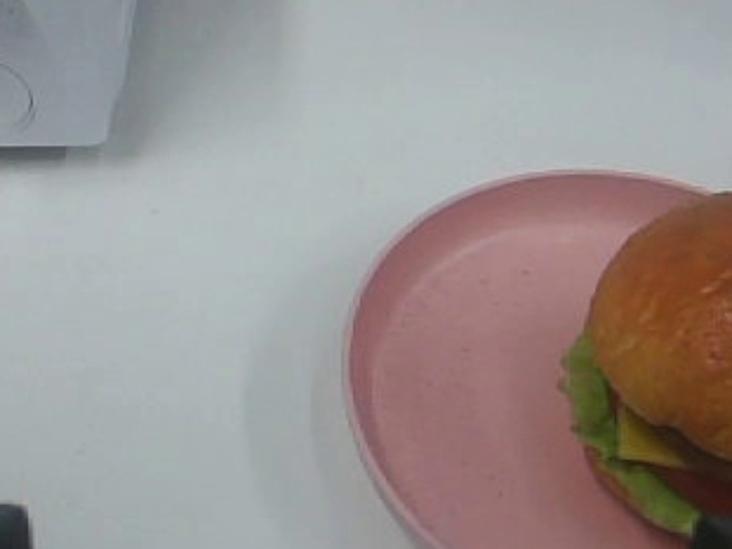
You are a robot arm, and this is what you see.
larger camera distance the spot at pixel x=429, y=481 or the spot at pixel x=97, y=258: The spot at pixel x=97, y=258
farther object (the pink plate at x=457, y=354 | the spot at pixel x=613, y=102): The spot at pixel x=613, y=102
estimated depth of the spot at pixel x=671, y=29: 61.4 centimetres
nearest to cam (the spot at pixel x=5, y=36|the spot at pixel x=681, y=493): The spot at pixel x=681, y=493
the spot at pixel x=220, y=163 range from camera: 54.0 centimetres
